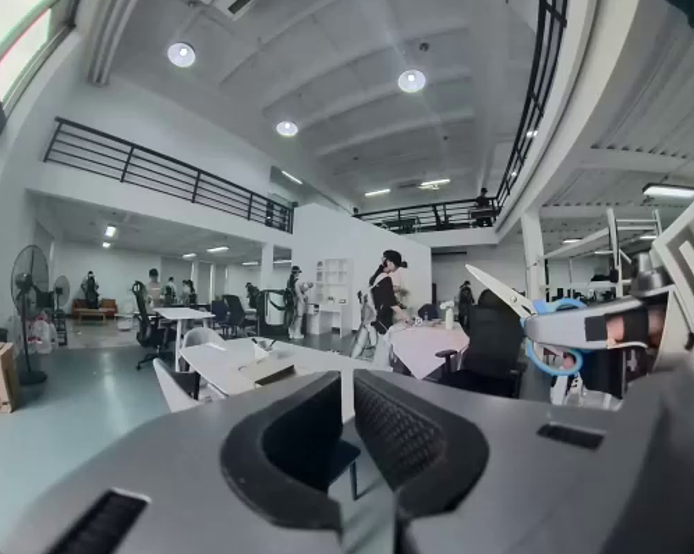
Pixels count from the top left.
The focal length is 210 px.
camera-to-point [473, 325] distance: 163 centimetres
point [262, 174] camera range: 501 centimetres
which farther point [304, 112] vs point [413, 326]: Point [304, 112]
3D dist point [219, 223] to point [349, 248]: 293 centimetres
depth separation point [219, 223] to point [349, 248]: 103 centimetres
